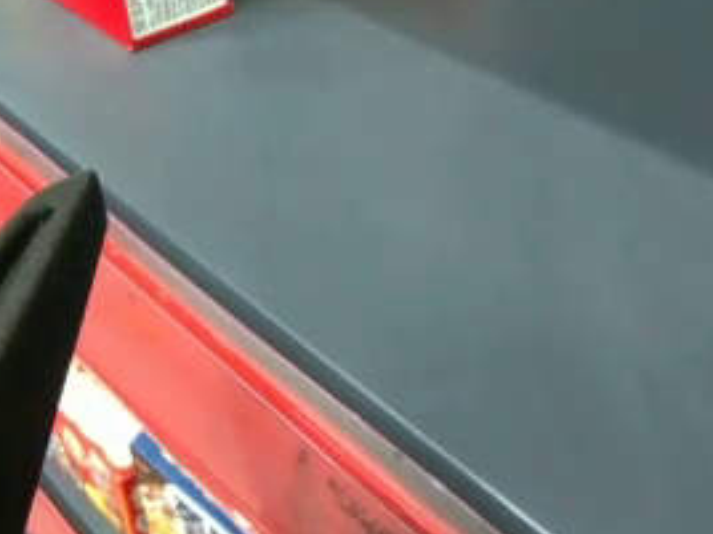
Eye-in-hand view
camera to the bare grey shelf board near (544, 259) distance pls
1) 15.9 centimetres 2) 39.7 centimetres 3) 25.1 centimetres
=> 3
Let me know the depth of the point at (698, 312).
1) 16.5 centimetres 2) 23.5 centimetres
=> 2
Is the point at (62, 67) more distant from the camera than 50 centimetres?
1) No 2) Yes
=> 1
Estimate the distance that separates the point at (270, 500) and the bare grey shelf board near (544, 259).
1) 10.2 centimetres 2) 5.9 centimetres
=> 1
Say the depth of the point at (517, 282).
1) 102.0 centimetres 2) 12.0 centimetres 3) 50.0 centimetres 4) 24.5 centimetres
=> 4
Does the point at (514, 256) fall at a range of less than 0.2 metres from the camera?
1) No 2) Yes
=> 1
